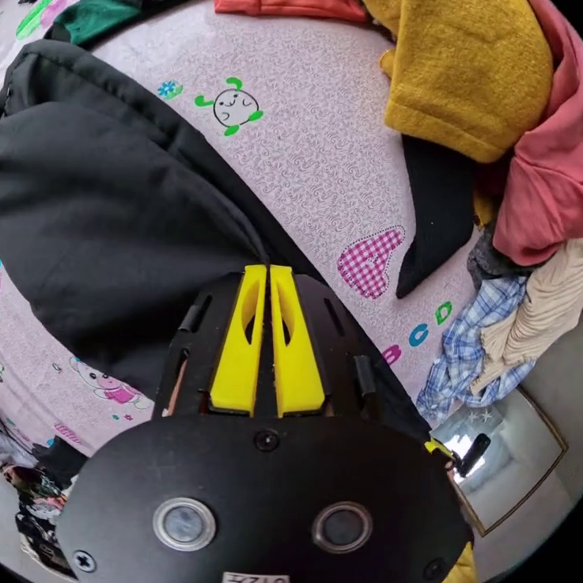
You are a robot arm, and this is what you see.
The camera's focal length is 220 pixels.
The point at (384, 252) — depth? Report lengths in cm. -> 27.8 centimetres
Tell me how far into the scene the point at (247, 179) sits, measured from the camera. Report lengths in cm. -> 21.1 centimetres
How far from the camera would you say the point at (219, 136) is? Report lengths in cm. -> 18.8 centimetres
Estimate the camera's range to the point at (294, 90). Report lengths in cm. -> 18.6 centimetres
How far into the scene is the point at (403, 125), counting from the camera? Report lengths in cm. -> 18.7 centimetres
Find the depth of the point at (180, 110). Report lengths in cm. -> 16.6 centimetres
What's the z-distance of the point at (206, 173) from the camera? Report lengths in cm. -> 19.8 centimetres
